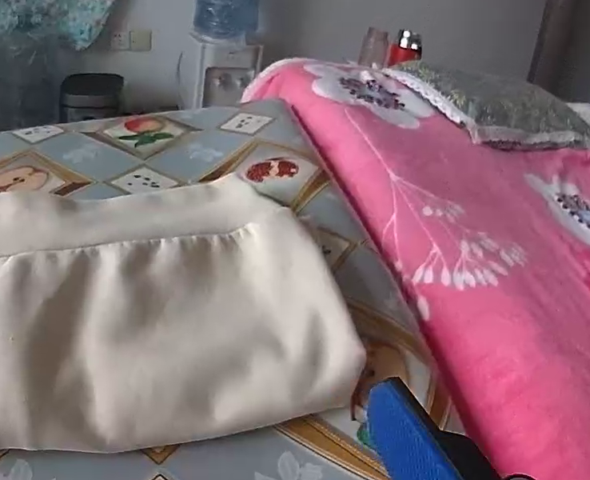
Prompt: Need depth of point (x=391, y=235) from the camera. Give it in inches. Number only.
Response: 19.9

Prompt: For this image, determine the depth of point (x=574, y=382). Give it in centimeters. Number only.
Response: 33.5

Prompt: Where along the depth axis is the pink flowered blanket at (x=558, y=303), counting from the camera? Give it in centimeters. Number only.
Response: 43.2

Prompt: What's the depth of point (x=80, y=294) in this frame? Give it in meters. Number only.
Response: 0.308

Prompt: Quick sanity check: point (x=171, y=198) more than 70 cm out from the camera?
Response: No

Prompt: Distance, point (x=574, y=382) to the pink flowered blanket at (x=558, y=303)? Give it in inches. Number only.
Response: 4.5

